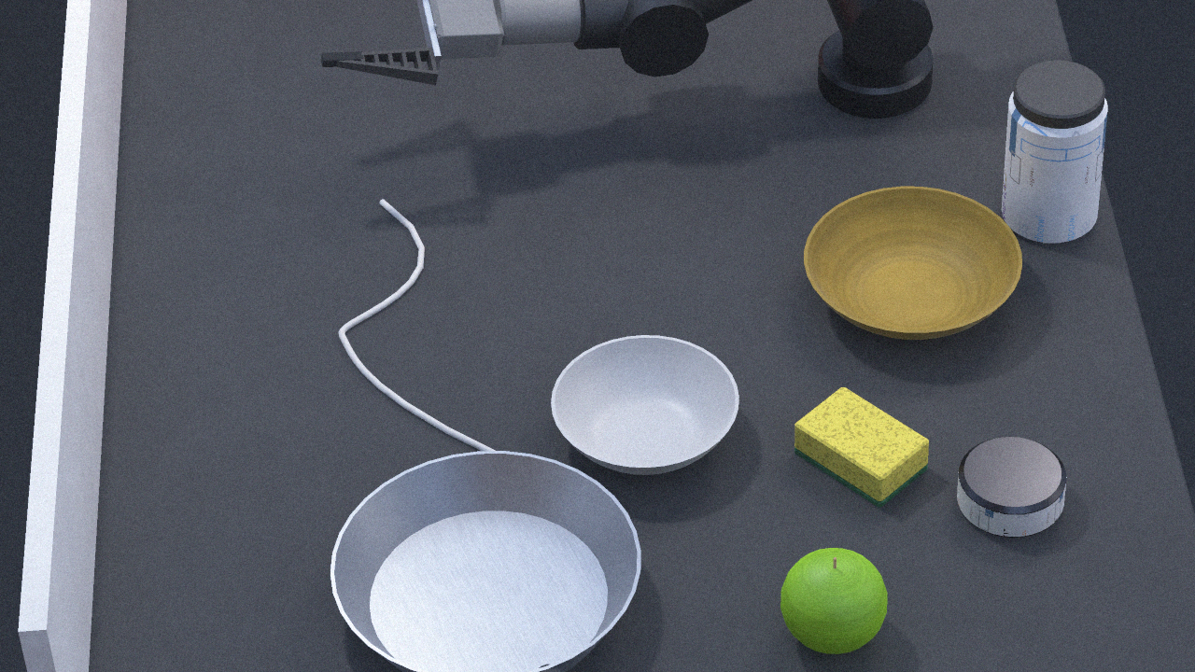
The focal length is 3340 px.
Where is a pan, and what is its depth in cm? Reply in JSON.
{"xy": [485, 565], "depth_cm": 262.7}
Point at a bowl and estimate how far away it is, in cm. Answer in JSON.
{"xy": [645, 403], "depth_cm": 275.1}
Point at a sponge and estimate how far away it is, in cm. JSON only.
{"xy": [861, 446], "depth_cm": 266.5}
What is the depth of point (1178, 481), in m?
2.674
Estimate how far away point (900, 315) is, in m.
2.818
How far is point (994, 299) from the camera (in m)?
2.802
